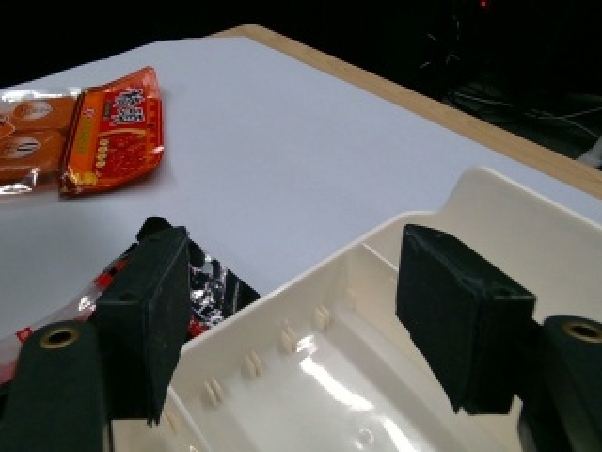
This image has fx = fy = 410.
Along the camera's optical axis, how much farther is pixel (465, 89) than pixel (578, 198)? Reply in plain English.
The distance from the camera to pixel (465, 89) minus the distance to pixel (578, 198) comes out to 154.8 cm.
For pixel (232, 63) and pixel (454, 219), which is farther from the camera? Reply in plain English.
Checking pixel (232, 63) against pixel (454, 219), the farther from the camera turns out to be pixel (232, 63).
Need depth of pixel (130, 355) from the camera. Reply in plain English.
From the lens, pixel (130, 355) is about 6.5 cm away.
What depth would a depth sensor at the camera report for pixel (493, 251)? Reply in plain English.
In this image, the depth of pixel (493, 251) is roughly 23.9 cm.
Depth reading at pixel (347, 294)? Reply in plain English.
Pixel (347, 294) appears at a camera distance of 25.3 cm.
